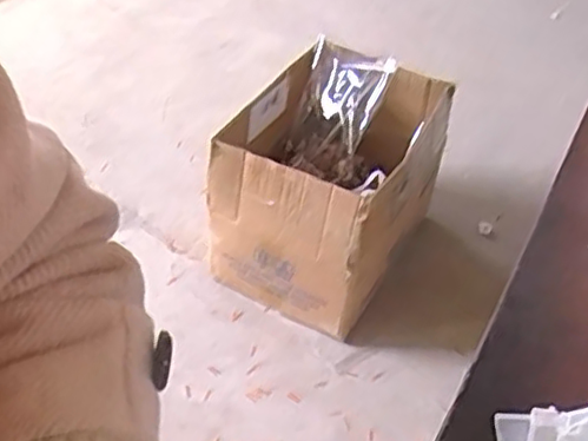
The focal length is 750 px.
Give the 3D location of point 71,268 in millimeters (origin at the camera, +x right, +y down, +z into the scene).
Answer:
(-101, 22, 342)

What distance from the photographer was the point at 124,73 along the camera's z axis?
1.878 meters

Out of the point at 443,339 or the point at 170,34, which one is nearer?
the point at 443,339

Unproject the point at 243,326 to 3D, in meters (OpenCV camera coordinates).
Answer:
(-0.087, 0.182, 1.292)

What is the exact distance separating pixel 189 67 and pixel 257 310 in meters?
0.791

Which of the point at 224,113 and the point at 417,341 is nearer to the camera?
the point at 417,341

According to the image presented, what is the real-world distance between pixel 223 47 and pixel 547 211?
149.9 cm

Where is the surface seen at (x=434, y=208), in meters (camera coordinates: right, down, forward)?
(0.292, -0.026, 1.558)

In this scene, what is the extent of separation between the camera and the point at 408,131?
132.5 cm

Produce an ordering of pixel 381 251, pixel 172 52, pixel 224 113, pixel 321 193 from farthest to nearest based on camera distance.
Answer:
pixel 172 52, pixel 224 113, pixel 381 251, pixel 321 193

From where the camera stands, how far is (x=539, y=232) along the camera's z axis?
1.536 ft

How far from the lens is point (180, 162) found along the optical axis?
1566 mm

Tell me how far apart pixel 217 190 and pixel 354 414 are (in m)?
0.412

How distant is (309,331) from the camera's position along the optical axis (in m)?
1.273

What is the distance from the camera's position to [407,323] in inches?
52.03

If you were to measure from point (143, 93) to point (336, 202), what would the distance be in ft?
2.861

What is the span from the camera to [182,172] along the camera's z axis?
1.562m

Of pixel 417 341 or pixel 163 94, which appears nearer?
pixel 417 341

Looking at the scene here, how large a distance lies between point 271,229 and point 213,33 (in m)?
0.921

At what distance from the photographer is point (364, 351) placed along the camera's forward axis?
4.123 feet

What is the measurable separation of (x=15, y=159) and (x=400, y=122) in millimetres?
1066

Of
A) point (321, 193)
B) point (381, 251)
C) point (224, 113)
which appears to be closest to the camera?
point (321, 193)

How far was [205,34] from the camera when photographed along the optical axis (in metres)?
1.937
